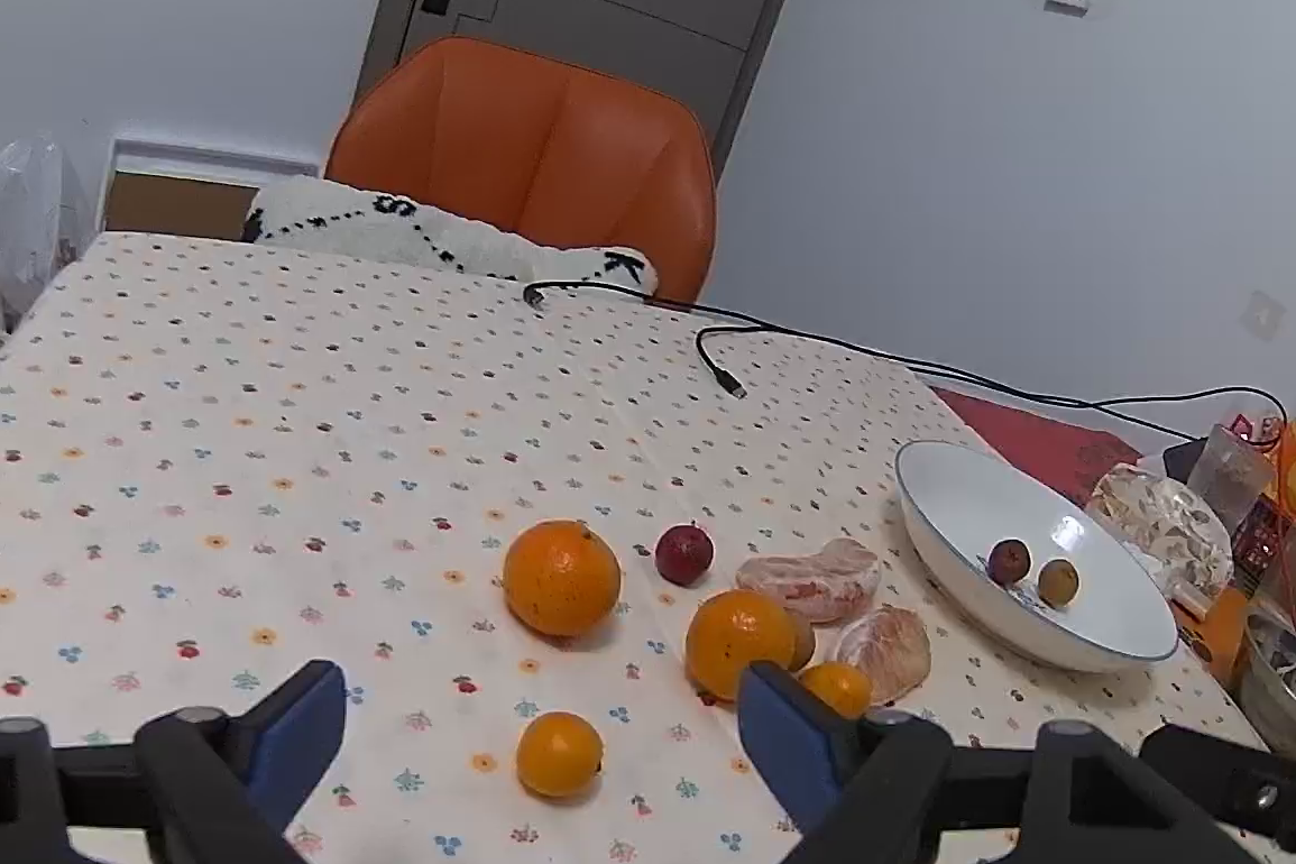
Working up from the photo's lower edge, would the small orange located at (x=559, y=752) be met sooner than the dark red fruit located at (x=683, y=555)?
Yes
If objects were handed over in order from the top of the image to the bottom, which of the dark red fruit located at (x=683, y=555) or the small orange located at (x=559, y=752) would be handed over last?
The small orange
